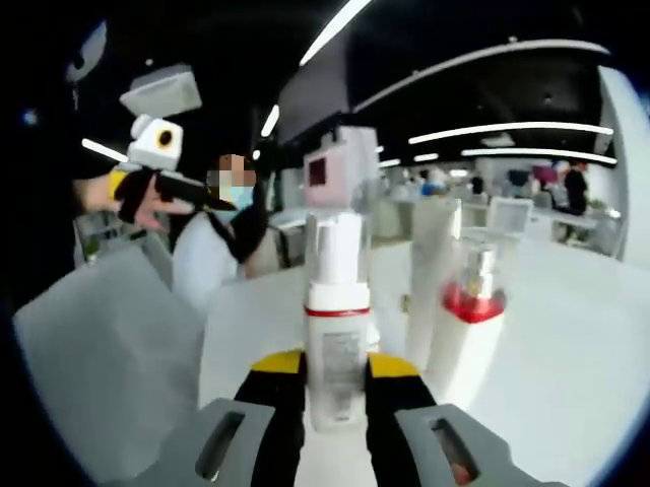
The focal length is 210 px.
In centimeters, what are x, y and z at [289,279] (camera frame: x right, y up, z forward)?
(-12.0, -6.2, 52.7)

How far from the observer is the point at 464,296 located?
0.114 metres

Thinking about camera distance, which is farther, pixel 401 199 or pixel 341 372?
pixel 401 199

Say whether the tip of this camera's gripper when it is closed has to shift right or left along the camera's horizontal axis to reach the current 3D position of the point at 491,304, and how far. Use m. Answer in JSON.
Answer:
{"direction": "right", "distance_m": 0.079}

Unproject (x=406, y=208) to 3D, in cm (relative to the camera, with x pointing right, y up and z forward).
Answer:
(109.9, 73.9, 328.0)

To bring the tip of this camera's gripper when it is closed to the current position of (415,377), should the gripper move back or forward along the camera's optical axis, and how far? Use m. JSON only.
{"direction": "back", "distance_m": 0.049}

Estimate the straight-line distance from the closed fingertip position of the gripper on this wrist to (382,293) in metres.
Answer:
0.289

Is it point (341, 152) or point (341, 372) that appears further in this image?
point (341, 152)

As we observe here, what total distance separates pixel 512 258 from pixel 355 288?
2.130 ft

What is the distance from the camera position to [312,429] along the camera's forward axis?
14.6 centimetres

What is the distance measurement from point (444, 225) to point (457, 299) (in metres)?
0.050

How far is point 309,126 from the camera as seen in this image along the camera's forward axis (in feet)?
2.120

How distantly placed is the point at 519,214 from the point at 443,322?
1826 mm

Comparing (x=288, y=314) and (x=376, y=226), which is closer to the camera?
(x=288, y=314)

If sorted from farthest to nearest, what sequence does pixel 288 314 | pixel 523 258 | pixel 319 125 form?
pixel 319 125 → pixel 523 258 → pixel 288 314

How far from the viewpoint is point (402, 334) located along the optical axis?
27.6 centimetres

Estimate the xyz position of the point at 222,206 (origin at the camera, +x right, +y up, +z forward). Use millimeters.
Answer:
(-145, 61, 240)

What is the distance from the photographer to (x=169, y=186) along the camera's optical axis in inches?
8.35

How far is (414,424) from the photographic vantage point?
48 mm

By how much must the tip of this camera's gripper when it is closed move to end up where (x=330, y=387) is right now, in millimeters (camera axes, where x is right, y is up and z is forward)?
(-15, -7, -40)

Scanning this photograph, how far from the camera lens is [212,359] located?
0.240 metres

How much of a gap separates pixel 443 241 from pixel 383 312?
0.228 metres

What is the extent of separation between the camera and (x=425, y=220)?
15.3 cm

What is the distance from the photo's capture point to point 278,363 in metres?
0.087

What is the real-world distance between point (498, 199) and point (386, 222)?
2.377m

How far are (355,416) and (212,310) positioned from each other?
39.6 centimetres

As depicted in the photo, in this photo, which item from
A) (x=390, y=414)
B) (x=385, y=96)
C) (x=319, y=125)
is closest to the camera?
(x=390, y=414)
